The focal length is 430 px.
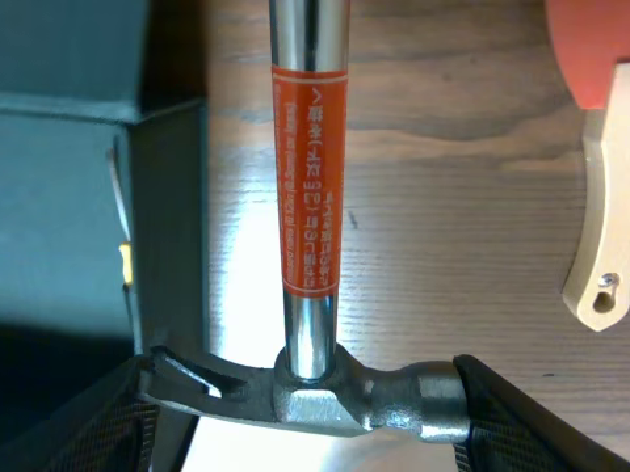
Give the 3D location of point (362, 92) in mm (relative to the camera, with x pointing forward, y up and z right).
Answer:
(195, 66, 22)

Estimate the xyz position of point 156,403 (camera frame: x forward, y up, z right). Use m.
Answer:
(0.090, -0.036, -0.034)

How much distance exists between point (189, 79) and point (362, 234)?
113 mm

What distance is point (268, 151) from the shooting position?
207 mm

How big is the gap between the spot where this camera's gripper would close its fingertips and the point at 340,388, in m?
0.016

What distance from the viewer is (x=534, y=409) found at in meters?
0.069

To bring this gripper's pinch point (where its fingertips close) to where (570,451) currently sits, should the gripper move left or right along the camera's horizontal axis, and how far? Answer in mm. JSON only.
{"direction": "right", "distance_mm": 38}

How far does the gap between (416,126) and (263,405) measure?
0.154 m

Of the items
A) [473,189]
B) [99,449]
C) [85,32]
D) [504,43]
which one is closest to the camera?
[99,449]

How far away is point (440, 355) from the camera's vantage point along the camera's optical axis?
0.250 m

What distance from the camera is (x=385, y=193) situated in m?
0.213

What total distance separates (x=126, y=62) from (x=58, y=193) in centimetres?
12.7

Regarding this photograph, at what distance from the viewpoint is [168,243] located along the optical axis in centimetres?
17.5

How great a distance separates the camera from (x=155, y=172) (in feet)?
0.502

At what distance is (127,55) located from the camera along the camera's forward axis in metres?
0.123

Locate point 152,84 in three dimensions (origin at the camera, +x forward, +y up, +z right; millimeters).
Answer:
(196, 71, -76)

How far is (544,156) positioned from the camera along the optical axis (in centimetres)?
20.4

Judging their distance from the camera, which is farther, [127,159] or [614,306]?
[614,306]

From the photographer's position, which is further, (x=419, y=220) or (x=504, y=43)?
(x=419, y=220)

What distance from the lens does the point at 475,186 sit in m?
0.210

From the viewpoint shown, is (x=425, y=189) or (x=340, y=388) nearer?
(x=340, y=388)

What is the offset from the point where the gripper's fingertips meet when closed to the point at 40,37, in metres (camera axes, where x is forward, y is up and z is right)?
(0.029, 0.094, -0.079)

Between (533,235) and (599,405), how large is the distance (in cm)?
12.5

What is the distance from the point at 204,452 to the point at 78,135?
0.220m

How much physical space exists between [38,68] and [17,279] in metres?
0.165

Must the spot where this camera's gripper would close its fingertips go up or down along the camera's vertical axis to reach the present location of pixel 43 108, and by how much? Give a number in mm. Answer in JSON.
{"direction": "up", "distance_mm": 73}

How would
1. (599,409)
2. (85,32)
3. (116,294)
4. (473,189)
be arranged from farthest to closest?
(599,409) → (116,294) → (473,189) → (85,32)
